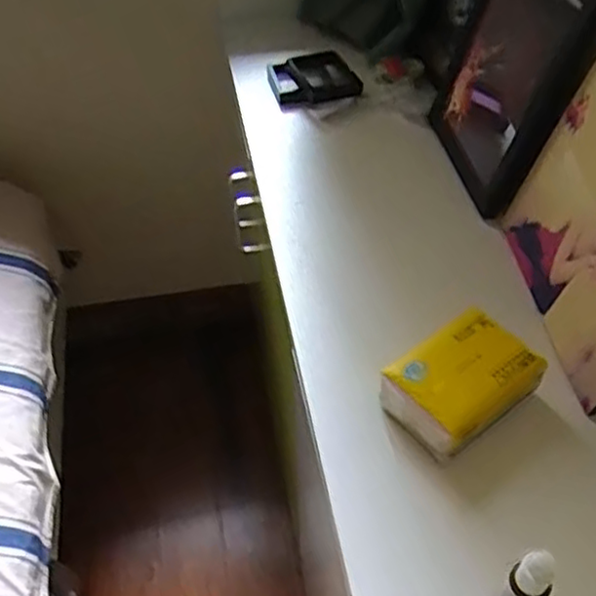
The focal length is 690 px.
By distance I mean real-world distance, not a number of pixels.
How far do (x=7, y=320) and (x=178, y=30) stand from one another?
58.6 centimetres

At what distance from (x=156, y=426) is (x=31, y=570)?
68.3 cm

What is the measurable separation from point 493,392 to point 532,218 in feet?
0.911

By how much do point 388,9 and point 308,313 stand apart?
62.8 cm

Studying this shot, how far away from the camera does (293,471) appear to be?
4.975 ft

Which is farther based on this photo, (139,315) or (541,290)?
(139,315)

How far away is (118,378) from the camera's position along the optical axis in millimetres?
1555

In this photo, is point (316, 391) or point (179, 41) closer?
point (316, 391)

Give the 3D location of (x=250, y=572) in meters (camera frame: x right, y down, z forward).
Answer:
(-0.096, 0.556, 1.386)

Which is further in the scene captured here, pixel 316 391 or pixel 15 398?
pixel 15 398

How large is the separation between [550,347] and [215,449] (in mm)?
958

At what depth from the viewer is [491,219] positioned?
88.8cm

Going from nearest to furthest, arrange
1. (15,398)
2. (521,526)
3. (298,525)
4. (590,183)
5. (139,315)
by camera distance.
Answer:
(521,526) < (590,183) < (15,398) < (298,525) < (139,315)

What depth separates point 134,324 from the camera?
5.328 feet

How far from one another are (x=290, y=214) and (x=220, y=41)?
20.31 inches

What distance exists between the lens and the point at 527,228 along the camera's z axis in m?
0.831

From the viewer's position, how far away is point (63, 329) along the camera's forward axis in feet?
4.894

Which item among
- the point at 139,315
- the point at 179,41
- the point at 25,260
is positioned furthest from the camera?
the point at 139,315

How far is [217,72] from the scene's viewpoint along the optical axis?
4.630ft

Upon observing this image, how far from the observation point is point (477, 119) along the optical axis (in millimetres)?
961

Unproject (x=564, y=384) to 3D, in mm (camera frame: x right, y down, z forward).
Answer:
(281, 92, 710)

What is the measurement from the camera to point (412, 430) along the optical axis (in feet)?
2.148

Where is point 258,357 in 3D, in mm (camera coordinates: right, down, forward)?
(-94, 145, 1671)
